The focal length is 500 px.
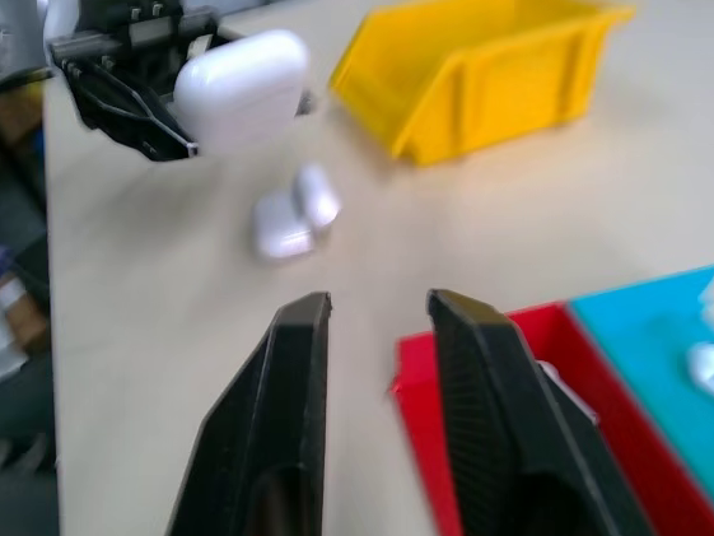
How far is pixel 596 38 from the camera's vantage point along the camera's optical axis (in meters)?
0.33

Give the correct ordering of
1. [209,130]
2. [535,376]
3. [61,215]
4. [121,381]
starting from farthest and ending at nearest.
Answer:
[61,215] → [121,381] → [209,130] → [535,376]

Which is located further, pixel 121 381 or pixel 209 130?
pixel 121 381

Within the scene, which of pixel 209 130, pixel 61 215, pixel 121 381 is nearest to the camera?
pixel 209 130

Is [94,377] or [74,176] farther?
[74,176]

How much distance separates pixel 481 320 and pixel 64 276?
0.31m

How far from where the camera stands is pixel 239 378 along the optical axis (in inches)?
2.75

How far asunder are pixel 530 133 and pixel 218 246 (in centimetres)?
23.9

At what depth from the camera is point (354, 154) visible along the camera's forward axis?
1.239ft

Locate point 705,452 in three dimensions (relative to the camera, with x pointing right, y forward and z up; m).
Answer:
(0.131, 0.188, -0.069)

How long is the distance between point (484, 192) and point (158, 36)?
209mm

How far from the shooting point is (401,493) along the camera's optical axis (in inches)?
7.64

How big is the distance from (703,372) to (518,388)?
7.47 inches

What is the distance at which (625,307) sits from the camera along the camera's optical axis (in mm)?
221

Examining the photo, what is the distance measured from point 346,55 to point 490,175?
5.94 inches

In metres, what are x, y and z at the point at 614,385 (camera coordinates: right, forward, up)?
(0.096, 0.186, -0.044)

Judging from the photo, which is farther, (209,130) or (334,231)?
(334,231)

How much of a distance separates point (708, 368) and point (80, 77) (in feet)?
0.96

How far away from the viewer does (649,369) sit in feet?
0.70

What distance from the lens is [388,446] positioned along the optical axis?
208 mm

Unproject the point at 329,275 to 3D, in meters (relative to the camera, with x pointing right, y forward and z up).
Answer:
(-0.016, 0.289, -0.004)

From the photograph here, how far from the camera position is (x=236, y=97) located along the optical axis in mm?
181

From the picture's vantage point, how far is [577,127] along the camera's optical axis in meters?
0.37
